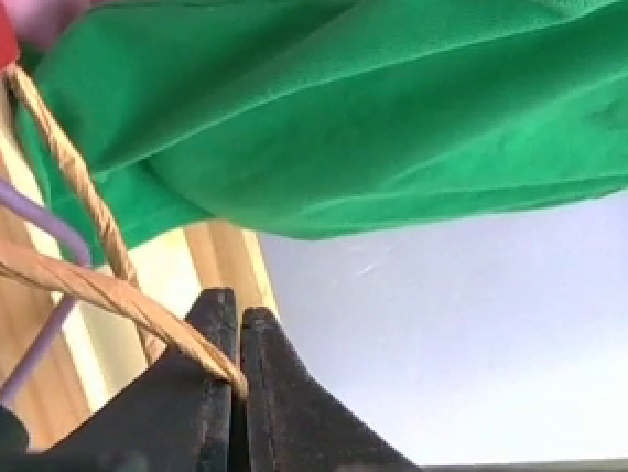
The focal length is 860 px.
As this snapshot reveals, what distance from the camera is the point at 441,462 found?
688mm

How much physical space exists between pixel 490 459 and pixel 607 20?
1.375 ft

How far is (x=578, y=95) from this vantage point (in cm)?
41.2

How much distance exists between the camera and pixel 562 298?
1.987 ft

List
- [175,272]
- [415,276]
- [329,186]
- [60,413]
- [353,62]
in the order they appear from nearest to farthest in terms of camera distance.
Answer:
[353,62], [60,413], [329,186], [175,272], [415,276]

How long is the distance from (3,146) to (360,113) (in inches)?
6.55

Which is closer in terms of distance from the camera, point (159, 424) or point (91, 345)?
point (159, 424)

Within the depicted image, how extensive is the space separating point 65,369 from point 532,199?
27.9 cm

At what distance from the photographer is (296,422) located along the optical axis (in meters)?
0.09

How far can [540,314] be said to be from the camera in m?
0.61

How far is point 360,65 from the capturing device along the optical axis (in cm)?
31.7

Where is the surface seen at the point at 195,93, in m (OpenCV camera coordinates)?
(-0.050, -0.060, 0.357)

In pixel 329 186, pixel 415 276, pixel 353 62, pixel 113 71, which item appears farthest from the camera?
pixel 415 276

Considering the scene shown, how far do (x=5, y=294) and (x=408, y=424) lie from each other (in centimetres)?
38.3

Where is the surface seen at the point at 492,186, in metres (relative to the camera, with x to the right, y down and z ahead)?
(0.096, -0.027, 0.477)

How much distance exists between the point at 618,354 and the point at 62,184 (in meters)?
0.40

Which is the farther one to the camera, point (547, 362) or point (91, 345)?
point (547, 362)

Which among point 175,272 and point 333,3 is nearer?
point 333,3

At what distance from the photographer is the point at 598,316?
1.979 ft

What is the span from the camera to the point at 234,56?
34.6cm

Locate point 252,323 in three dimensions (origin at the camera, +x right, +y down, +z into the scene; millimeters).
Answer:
(-10, 13, 132)

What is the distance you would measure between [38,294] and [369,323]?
0.32 meters

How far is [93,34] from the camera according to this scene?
356 mm
